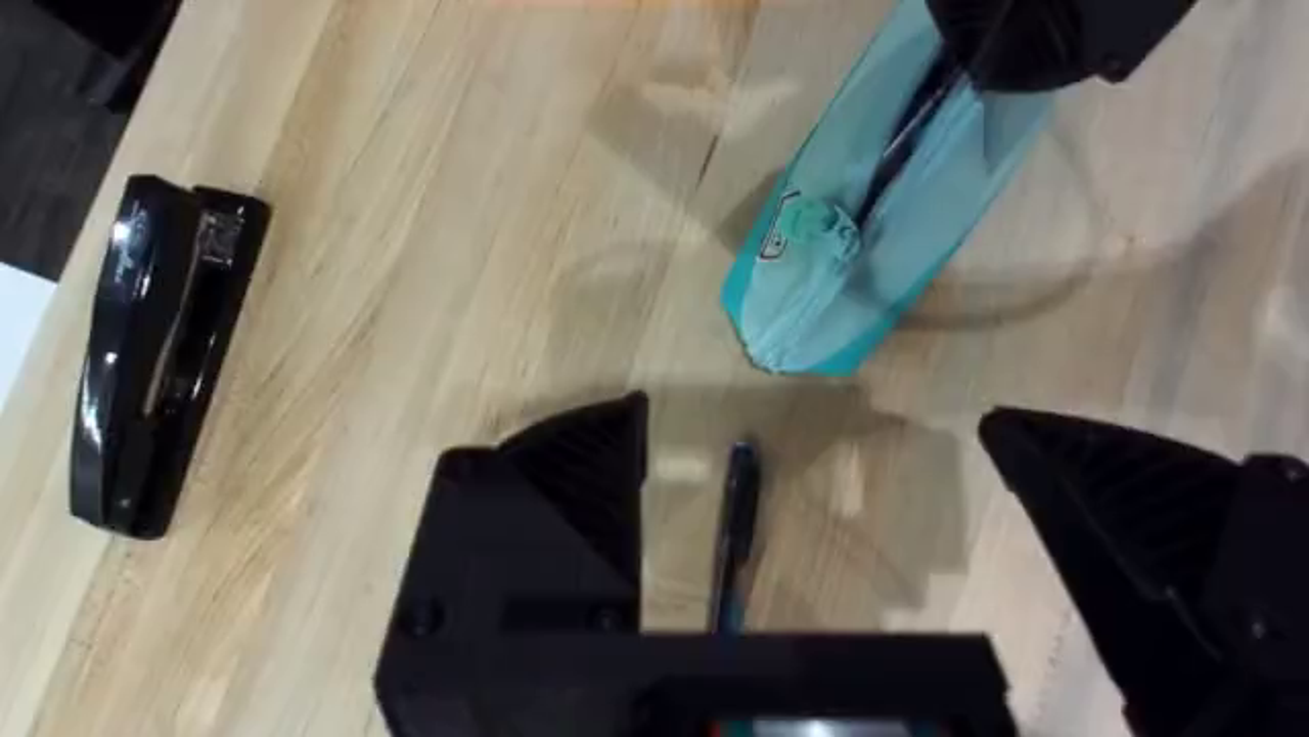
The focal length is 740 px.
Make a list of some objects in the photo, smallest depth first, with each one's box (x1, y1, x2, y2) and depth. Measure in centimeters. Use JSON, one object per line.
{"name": "teal zippered pouch", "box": [722, 0, 1053, 377], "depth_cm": 30.1}
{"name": "black stapler", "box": [70, 176, 270, 538], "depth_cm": 35.7}
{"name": "black pen", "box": [710, 440, 761, 635], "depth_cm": 35.9}

